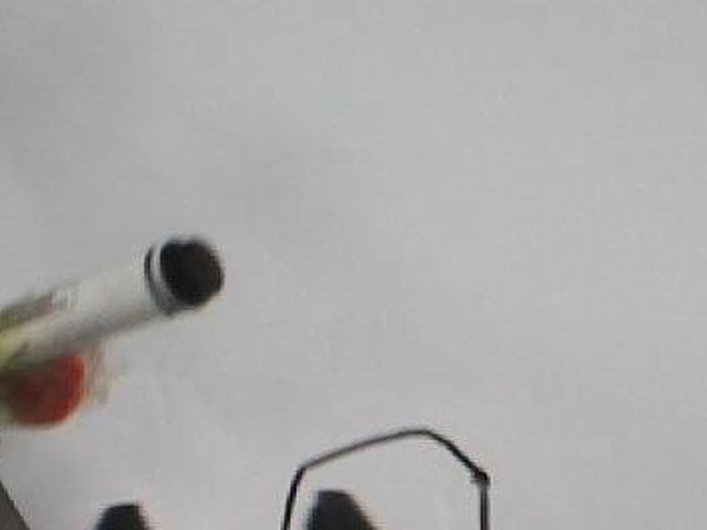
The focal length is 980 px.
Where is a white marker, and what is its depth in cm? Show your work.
Pixel: (47, 325)
Endpoints: (41, 293), (63, 353)
Size in pixels = √((63 - 41)² + (353 - 293)²) = 64 px
Real size ≈ 1.5 cm
Depth = focal length × real size / size in pixels = 980 × 1.5 / 64 = 23.0 cm
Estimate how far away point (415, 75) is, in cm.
41.7
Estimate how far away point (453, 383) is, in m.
0.348
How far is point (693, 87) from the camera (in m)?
0.358
